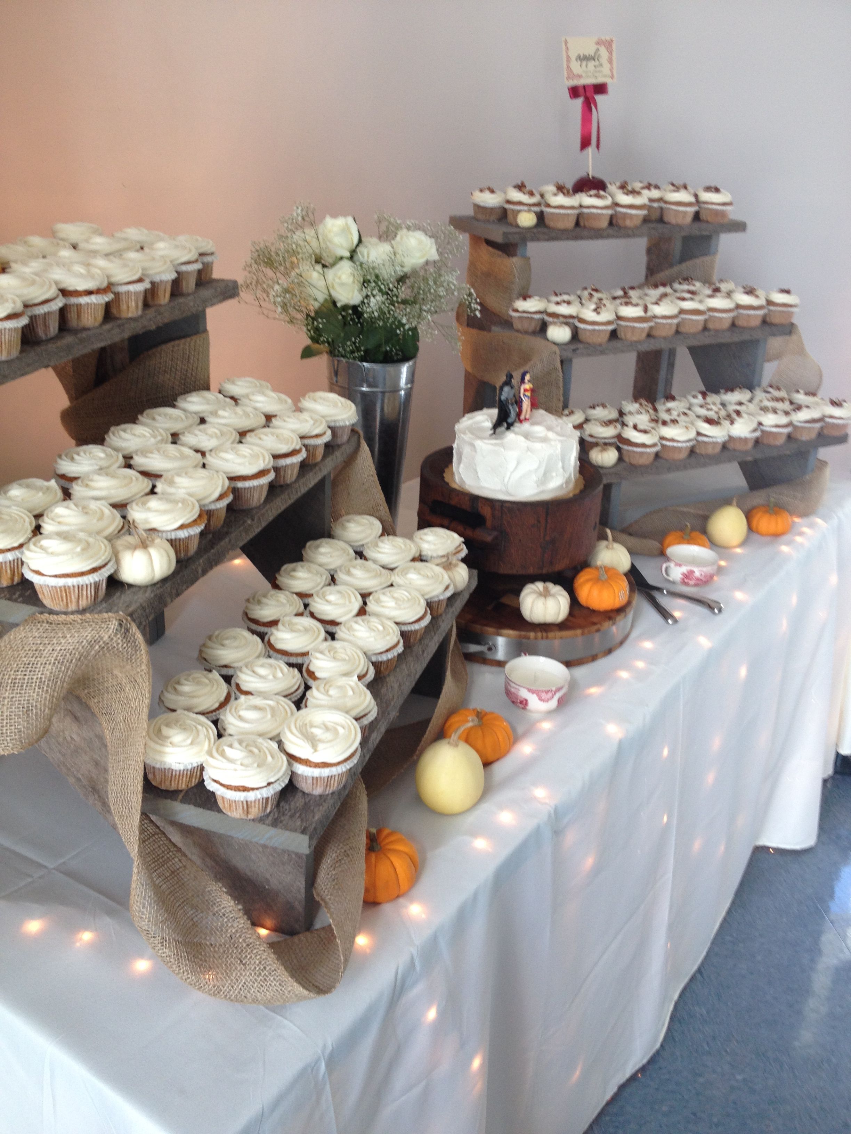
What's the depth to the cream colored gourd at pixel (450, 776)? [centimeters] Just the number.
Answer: 171.3
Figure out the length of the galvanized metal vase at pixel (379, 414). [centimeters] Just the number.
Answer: 22.8
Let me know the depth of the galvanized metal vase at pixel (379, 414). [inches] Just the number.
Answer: 84.1
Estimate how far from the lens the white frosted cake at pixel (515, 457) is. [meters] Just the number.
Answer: 2.040
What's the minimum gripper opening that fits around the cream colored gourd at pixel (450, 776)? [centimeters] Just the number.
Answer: 7.7
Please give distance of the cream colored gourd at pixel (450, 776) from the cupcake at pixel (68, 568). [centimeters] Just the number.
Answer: 51.3
